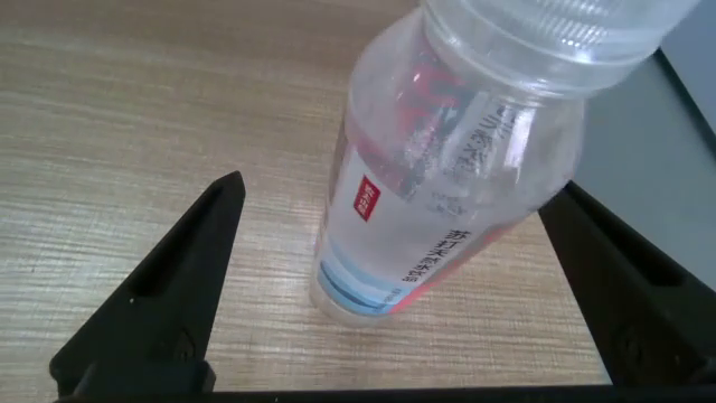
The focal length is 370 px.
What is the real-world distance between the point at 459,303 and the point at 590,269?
0.139 meters

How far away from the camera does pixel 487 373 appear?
0.202m

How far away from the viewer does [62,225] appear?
198 millimetres

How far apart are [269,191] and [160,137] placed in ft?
0.262

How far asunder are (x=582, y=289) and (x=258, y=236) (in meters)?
0.171

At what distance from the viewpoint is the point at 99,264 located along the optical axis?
192 millimetres

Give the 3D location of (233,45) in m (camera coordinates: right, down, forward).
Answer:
(-0.097, -0.122, 0.283)

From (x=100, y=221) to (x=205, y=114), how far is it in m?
0.094

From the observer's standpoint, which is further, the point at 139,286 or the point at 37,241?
the point at 37,241

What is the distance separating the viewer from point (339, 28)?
0.320m

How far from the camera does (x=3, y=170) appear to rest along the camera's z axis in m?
0.206

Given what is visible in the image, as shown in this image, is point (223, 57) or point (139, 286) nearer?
point (139, 286)

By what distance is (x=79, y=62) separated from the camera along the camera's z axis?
24.6 cm

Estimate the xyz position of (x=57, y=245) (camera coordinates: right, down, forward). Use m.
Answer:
(-0.162, 0.025, 0.193)

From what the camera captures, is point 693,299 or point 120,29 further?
point 120,29

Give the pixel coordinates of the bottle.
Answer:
(449, 168)

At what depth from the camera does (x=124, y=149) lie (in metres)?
0.226

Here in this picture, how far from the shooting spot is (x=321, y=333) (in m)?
0.198
